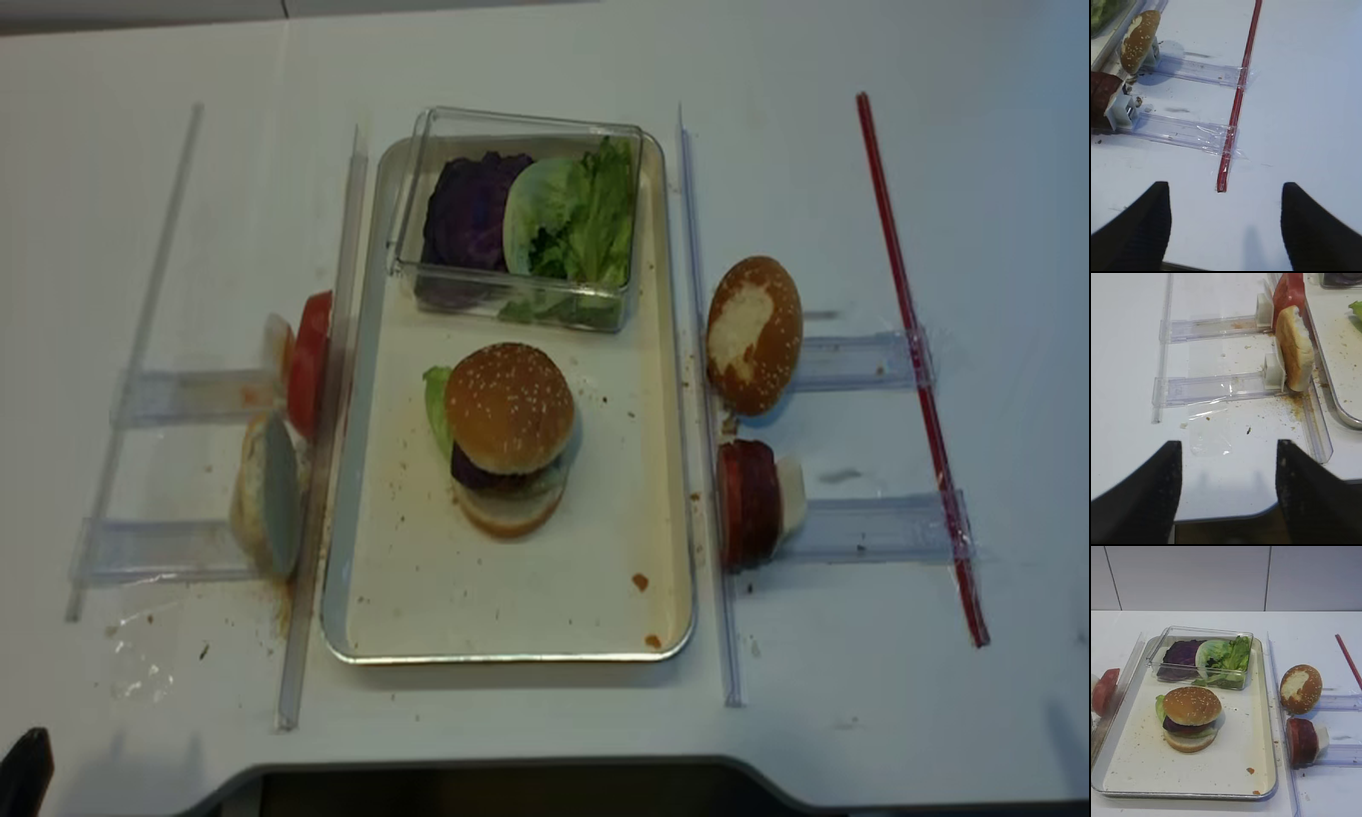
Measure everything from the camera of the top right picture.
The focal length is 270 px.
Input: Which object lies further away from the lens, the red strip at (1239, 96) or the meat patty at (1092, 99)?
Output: red strip
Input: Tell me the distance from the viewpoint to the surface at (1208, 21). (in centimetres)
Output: 47
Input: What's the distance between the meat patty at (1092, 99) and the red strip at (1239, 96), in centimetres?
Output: 18
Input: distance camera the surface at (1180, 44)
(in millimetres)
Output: 429
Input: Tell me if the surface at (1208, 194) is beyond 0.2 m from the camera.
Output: yes
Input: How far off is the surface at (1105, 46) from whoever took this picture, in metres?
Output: 0.38
